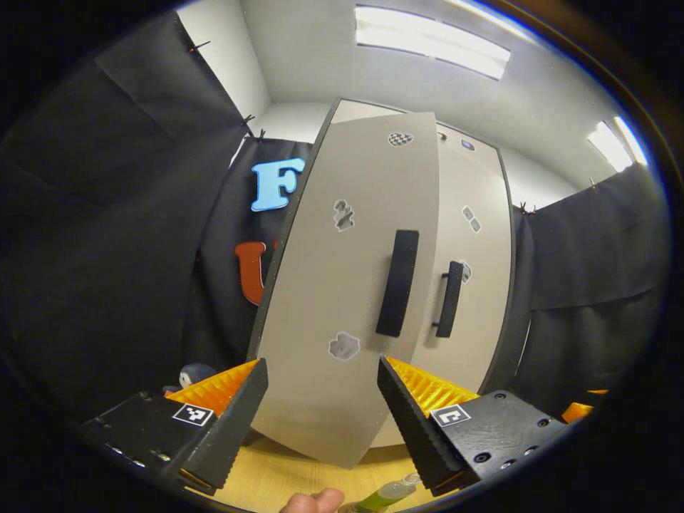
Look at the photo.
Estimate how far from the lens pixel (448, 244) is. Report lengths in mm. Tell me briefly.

355 millimeters, roughly.

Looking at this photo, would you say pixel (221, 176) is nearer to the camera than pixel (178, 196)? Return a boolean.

false

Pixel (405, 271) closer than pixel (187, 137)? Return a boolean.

true

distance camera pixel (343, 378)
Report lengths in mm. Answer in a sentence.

It's about 273 millimeters away.

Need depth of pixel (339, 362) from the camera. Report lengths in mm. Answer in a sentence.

I'd say 283 millimeters.

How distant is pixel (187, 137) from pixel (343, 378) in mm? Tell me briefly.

roughly 1043 millimeters

